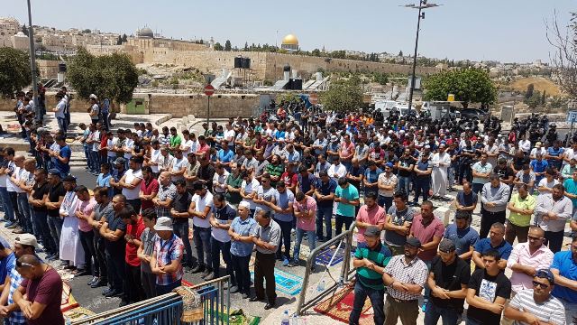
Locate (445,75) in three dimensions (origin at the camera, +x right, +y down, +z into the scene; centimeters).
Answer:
(1492, -825, 4169)

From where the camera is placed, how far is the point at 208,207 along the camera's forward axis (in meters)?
6.89

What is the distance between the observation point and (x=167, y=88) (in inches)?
1626

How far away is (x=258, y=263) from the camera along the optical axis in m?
6.27

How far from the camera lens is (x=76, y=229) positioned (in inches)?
277

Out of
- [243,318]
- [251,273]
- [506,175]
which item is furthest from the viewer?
[506,175]

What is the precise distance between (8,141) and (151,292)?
45.9ft

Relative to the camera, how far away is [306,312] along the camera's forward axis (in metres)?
6.18

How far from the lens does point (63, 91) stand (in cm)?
1850

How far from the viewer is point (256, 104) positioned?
107ft

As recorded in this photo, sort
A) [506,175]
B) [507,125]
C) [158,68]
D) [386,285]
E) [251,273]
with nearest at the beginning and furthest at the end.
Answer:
[386,285]
[251,273]
[506,175]
[507,125]
[158,68]

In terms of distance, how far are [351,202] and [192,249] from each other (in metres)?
3.12

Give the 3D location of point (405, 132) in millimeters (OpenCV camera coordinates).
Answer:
(4222, -1092, 15891)

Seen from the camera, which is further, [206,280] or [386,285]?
[206,280]

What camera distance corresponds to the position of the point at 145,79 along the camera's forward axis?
5109 centimetres

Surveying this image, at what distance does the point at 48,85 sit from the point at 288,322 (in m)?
34.9

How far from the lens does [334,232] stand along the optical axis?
31.1 feet

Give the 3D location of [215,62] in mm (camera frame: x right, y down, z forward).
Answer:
(-12531, -17201, 75875)

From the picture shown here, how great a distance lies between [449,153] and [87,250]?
960 cm

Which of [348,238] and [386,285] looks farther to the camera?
[348,238]

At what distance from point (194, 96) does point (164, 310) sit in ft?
90.8

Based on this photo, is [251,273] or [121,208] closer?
[121,208]

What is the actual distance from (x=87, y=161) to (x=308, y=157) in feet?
26.2
